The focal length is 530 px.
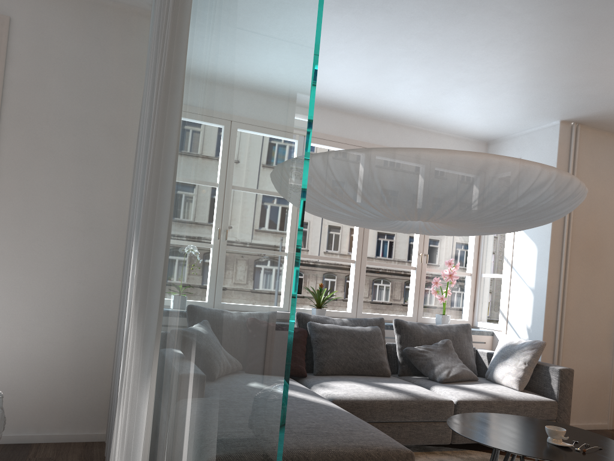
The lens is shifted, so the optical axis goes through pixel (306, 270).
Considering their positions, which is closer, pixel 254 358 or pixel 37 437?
pixel 254 358

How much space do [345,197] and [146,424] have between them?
3.84 ft

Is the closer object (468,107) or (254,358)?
(254,358)

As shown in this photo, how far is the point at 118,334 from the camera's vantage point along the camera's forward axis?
2.91 m

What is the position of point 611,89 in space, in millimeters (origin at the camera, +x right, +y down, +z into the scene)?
(2308, -1366, 4014)

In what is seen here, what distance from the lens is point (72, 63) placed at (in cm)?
330

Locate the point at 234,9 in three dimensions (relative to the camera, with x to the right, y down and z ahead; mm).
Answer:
(-193, -697, 1416)

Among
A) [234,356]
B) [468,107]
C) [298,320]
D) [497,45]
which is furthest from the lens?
[468,107]

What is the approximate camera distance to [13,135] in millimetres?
3185

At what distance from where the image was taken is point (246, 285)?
3.43 feet

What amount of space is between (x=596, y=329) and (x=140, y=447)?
4.58 m

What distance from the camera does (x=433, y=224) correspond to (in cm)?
268

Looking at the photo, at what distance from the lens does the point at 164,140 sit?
1807 millimetres

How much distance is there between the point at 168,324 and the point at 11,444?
187 cm

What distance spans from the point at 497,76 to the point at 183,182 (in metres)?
2.93

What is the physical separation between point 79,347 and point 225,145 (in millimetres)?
2449

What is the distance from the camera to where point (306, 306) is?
2155 inches

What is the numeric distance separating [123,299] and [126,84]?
4.78 ft

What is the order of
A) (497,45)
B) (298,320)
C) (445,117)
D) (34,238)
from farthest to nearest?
(445,117), (298,320), (497,45), (34,238)

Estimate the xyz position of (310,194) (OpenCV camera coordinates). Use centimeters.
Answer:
(1, -33, 233)

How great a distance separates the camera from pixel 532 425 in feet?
9.36

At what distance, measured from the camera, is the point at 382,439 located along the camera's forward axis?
2508 millimetres

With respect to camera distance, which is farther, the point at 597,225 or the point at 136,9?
the point at 597,225
